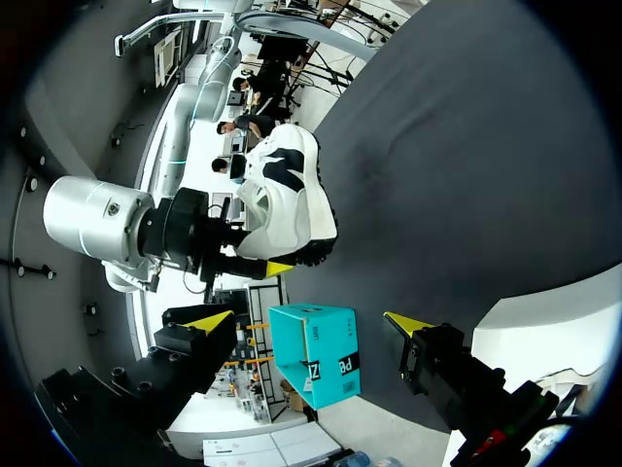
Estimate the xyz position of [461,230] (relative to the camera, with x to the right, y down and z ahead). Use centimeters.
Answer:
(25.6, -1.4, 27.7)

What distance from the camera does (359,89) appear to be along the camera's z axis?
492 mm

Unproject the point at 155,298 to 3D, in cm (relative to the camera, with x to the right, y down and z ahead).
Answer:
(-244.5, 94.6, 248.5)

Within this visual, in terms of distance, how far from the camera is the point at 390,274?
43.3 centimetres

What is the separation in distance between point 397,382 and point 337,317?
0.243m

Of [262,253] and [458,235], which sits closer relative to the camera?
[262,253]

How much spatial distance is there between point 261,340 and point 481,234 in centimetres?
348.8

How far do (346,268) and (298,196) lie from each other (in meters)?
0.379

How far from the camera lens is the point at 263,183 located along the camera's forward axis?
265 millimetres

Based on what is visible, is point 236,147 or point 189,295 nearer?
point 189,295

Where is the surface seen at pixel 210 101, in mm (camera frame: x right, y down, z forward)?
(-295, -409, 462)

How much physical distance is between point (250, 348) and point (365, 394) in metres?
2.574

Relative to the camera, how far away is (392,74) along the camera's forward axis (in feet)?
1.202

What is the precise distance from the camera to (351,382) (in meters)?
0.484

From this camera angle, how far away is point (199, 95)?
435 mm

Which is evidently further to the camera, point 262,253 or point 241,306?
point 241,306

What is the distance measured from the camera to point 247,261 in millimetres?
237

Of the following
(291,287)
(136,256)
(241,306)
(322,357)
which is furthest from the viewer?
(241,306)

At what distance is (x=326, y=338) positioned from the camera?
49.2cm

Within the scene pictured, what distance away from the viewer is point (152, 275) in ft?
0.600

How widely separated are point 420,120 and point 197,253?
17.94 inches

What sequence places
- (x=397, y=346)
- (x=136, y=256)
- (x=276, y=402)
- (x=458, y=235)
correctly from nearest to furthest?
1. (x=397, y=346)
2. (x=136, y=256)
3. (x=458, y=235)
4. (x=276, y=402)

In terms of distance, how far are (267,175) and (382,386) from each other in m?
0.558
